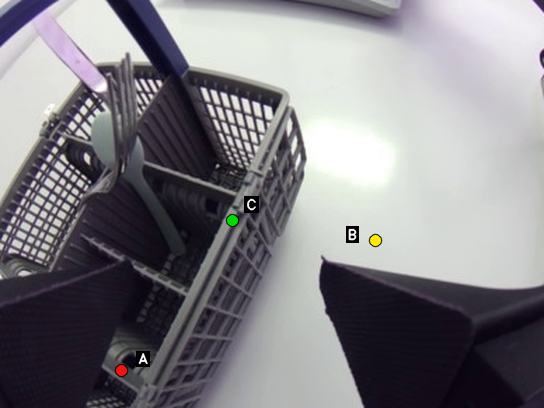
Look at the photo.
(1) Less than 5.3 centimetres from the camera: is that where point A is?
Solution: no
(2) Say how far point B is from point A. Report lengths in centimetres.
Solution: 19.6 centimetres
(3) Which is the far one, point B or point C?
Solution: point B
